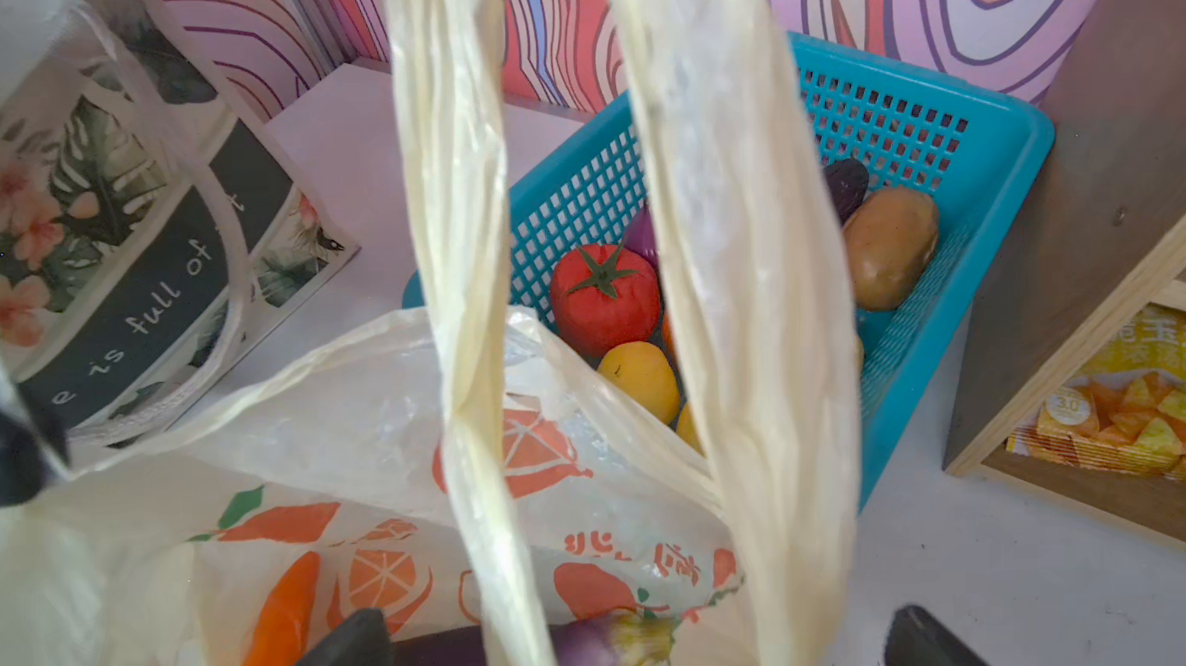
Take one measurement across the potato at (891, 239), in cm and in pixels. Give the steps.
Real size: about 8.3 cm
Edges: (891, 186), (891, 309)
Size in the image = 309 - 186 = 123 px
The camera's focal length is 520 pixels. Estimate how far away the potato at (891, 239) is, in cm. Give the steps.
Depth = focal length * real size / size in the image = 520 * 8.3 / 123 = 35.1 cm
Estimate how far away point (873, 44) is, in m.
0.419
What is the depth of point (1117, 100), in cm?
24.5
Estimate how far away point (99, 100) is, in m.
0.270
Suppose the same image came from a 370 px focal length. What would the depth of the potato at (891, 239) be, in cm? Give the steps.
Depth = focal length * real size / size in the image = 370 * 8.3 / 123 = 25.0 cm
